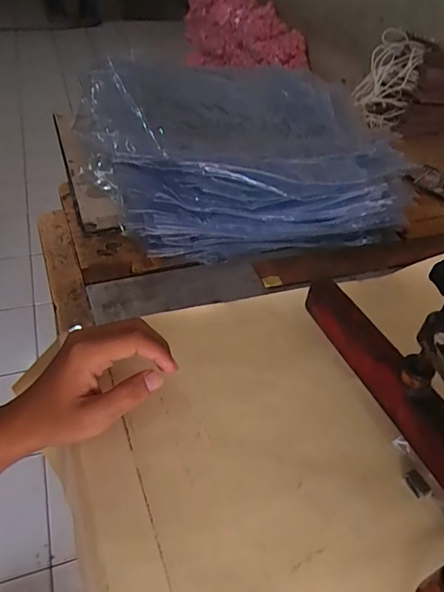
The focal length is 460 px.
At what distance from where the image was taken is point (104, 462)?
0.351 metres

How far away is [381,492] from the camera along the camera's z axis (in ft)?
1.133

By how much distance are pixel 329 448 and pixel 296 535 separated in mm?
77

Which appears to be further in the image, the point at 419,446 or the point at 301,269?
the point at 301,269

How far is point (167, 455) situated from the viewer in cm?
35.3

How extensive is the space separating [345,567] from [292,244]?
0.355 meters

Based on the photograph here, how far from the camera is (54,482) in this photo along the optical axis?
1.319 metres

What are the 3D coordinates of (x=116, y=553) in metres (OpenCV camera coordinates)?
(-0.069, 0.168, 0.304)

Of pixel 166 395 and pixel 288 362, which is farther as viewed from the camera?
pixel 288 362

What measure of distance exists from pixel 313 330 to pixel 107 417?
229 millimetres

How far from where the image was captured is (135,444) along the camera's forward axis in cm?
35.8

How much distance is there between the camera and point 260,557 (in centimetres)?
30.6

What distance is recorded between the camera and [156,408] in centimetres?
38.1

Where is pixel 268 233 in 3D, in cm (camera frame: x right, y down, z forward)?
(5.5, -7.4, 54.8)

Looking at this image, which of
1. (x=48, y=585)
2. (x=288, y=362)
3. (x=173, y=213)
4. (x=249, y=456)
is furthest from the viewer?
(x=48, y=585)

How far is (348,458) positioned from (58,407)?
22.4cm

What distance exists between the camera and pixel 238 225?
1.744 feet

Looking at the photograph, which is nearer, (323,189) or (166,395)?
(166,395)

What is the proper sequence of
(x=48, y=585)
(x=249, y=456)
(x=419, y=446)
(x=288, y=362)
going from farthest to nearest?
1. (x=48, y=585)
2. (x=288, y=362)
3. (x=249, y=456)
4. (x=419, y=446)

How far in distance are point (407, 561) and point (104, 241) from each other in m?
0.430

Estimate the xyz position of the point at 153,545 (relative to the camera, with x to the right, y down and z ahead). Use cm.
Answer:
(-4.5, 16.4, 30.6)

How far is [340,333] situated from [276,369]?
2.75 inches

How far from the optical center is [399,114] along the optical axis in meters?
0.869
